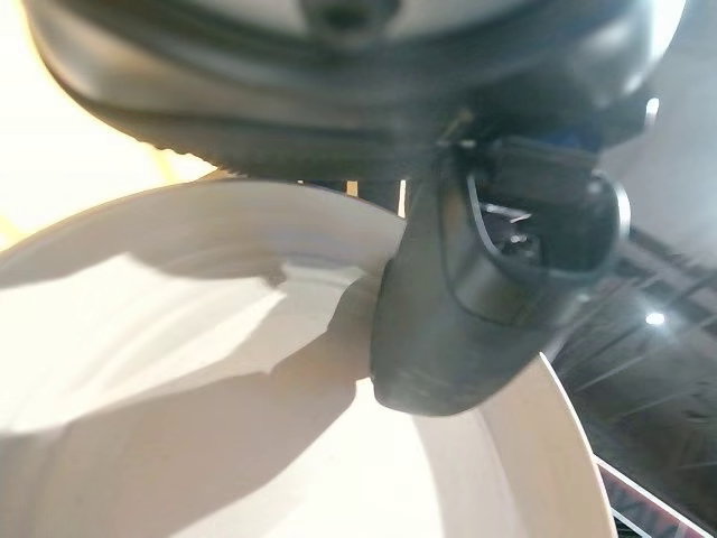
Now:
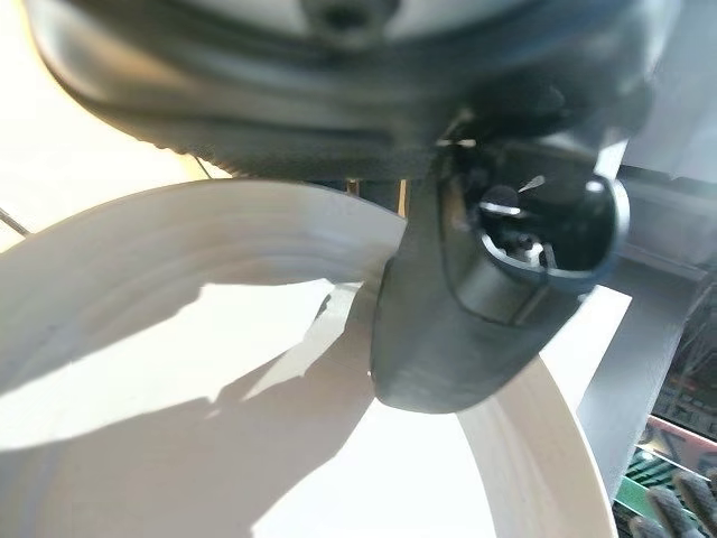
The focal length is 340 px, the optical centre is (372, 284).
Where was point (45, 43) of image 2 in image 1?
on the gripper
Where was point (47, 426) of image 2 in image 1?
out of view
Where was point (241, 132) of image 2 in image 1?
on the gripper
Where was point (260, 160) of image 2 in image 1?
on the gripper
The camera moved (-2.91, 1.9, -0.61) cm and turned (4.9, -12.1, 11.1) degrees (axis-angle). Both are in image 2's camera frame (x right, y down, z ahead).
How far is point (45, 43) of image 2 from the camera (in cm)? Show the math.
In image 1: it moves with the camera, so can't triangulate
Depth ≈ 5.1 cm
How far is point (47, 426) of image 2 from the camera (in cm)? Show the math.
In image 1: out of view, so can't triangulate
Depth ≈ 8.0 cm
